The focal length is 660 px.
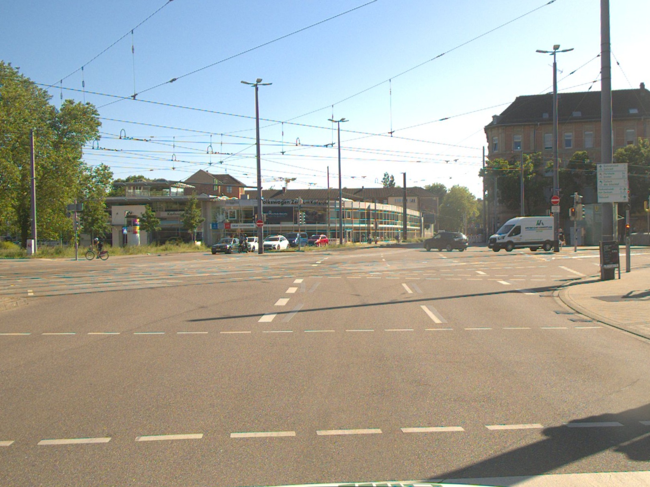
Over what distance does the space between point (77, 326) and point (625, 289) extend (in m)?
13.8

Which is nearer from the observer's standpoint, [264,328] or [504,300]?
[264,328]

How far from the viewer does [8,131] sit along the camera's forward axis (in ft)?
213

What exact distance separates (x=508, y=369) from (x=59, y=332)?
731 cm

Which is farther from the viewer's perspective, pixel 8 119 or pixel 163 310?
pixel 8 119

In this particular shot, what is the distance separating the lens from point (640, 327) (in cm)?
1125

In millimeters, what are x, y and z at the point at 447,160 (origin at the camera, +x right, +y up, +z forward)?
(7198, 4627, 38170)

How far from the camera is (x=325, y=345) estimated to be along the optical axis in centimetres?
951

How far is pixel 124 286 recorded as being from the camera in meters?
20.1

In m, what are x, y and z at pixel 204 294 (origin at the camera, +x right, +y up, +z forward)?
(-3.17, -1.29, 17.46)

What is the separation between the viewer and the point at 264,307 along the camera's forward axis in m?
14.7

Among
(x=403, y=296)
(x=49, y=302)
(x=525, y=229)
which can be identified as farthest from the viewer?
(x=525, y=229)

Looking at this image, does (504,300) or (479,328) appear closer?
(479,328)

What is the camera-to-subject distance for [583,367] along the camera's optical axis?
7741 mm

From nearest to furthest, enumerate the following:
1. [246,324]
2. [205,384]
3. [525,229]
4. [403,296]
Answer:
[205,384] < [246,324] < [403,296] < [525,229]

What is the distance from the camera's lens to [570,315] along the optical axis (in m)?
13.4

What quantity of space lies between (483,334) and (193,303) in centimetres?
751

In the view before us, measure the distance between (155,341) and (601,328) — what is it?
7.54 meters

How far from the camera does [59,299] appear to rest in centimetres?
1621

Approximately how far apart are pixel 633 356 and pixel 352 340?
3.96 metres

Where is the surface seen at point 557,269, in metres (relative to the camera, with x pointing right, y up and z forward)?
(9.69, -1.05, 26.93)

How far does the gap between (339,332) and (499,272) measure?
52.0 feet

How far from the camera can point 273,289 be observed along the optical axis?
18.6 m
